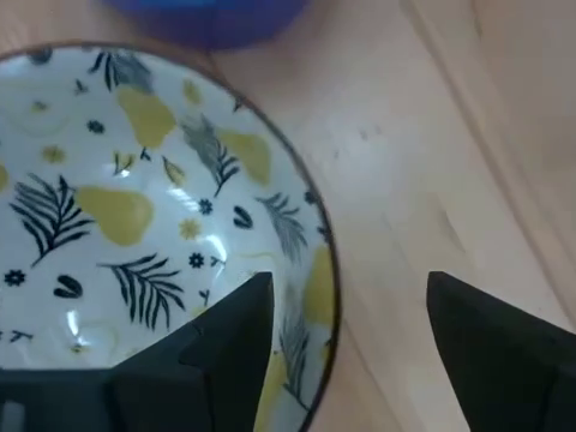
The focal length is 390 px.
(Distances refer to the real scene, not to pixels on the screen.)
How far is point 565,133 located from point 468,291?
0.10 m

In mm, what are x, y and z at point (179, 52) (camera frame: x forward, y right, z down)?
(149, -41, -62)

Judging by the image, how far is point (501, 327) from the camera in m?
0.07

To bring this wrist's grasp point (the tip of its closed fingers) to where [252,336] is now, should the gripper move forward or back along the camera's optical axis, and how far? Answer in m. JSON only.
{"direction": "back", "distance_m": 0.026}

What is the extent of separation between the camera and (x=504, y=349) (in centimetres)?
6.7

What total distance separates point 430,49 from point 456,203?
0.199 ft

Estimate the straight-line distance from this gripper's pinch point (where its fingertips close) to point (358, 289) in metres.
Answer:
0.03

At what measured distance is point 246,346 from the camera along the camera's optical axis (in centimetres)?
7.7

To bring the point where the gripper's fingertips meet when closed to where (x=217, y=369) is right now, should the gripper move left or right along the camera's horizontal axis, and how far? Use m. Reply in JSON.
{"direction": "left", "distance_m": 0.029}

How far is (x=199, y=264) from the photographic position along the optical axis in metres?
0.13

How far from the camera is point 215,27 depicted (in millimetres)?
121

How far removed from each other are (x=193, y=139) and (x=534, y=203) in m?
0.12

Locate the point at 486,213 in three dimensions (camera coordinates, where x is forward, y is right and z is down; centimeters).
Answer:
(14.1, 7.4, -0.1)

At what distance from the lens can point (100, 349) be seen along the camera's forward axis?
0.13 metres

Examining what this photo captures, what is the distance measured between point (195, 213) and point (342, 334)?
67mm

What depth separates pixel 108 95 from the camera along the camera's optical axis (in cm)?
10.7

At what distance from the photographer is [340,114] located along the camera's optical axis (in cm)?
14.6

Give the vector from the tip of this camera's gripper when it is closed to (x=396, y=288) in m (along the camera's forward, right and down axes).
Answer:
(0.031, 0.022, 0.007)

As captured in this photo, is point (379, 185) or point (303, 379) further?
point (379, 185)

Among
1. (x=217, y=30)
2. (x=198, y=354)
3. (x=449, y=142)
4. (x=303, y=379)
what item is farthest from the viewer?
(x=449, y=142)

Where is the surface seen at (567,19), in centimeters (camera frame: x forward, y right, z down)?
(14.7, 11.1, -7.8)

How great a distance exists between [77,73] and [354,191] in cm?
9.2

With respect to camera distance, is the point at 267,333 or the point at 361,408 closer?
the point at 267,333

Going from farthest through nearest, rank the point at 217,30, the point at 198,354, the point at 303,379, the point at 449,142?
the point at 449,142 > the point at 217,30 > the point at 303,379 > the point at 198,354

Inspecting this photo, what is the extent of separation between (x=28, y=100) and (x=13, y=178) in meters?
0.03

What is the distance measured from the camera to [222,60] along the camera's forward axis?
0.489 feet
